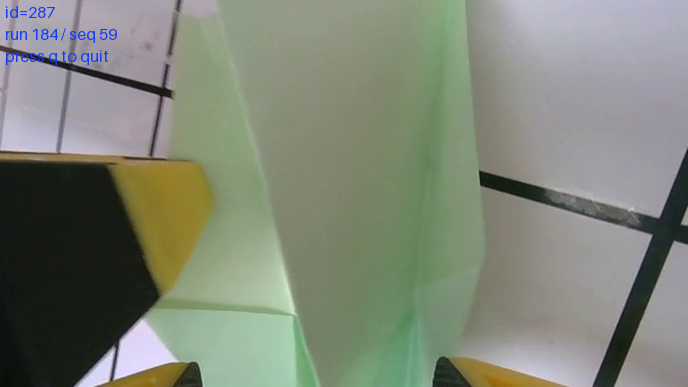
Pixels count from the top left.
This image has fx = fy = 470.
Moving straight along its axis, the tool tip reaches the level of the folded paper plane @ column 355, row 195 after 5.7 cm.
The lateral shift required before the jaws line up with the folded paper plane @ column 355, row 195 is 1.2 cm right.
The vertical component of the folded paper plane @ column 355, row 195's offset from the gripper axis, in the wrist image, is 1.6 cm up.
